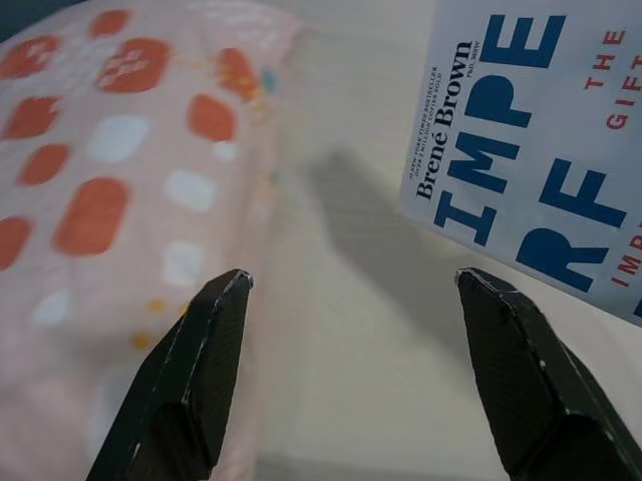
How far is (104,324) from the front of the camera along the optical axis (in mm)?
280

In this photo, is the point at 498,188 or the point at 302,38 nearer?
the point at 498,188

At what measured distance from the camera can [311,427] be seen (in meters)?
0.334

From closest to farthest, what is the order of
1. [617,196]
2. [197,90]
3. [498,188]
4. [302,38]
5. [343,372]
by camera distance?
[617,196] < [498,188] < [343,372] < [197,90] < [302,38]

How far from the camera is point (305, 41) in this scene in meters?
0.613

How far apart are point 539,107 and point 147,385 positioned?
227 mm

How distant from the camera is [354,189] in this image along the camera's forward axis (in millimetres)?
455

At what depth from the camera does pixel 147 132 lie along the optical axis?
14.35 inches

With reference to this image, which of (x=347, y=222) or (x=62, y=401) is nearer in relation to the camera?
(x=62, y=401)

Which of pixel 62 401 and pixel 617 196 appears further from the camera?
pixel 62 401

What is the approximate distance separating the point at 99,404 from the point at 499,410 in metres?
0.265

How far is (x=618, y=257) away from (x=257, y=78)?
403 mm

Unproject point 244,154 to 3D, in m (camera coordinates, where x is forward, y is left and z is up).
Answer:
(0.408, 0.079, 0.084)

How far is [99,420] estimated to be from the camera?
0.263 meters

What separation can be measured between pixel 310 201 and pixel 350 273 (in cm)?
9.7

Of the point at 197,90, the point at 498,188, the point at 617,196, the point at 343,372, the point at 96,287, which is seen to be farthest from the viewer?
the point at 197,90

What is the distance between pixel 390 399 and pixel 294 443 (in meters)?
0.085

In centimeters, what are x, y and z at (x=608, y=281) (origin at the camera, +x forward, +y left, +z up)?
(20.6, -14.2, -2.1)

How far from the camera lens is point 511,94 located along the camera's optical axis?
0.228 meters

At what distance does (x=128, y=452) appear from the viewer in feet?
0.197

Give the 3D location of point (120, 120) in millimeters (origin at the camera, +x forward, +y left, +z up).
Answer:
(368, 182, 106)

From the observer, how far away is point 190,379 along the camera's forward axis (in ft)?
0.233

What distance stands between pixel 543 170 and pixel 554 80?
46 millimetres
